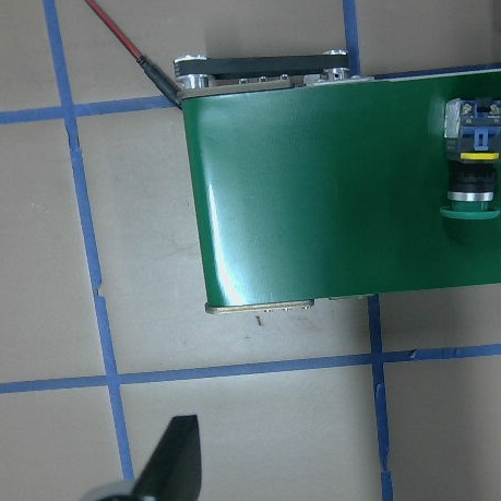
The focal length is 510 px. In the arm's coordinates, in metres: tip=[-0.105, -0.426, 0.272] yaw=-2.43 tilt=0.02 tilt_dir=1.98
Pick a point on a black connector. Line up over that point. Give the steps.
Black connector: pixel (163, 82)
Spot straight below the gripper: (332, 282)
Offset right in the picture ≈ -0.131 m
Offset up in the picture ≈ 0.155 m
Picture right, in the arm's axes = (cos(yaw), sin(yaw)) = (cos(-2.43), sin(-2.43)) = (-0.757, -0.653)
Picture up, in the arm's axes = (-sin(yaw), cos(yaw)) = (0.653, -0.757)
Move = offset right * picture right + offset up * picture up = -0.131 * (-0.757, -0.653) + 0.155 * (0.653, -0.757) = (0.200, -0.032) m
Target = tip + move = (-0.105, -0.426) + (0.200, -0.032) = (0.095, -0.458) m
Distance to move = sqrt(0.200^2 + (-0.032)^2) = 0.203 m
Lined up before the move (within 0.02 m)? 0.203 >= 0.02, so no
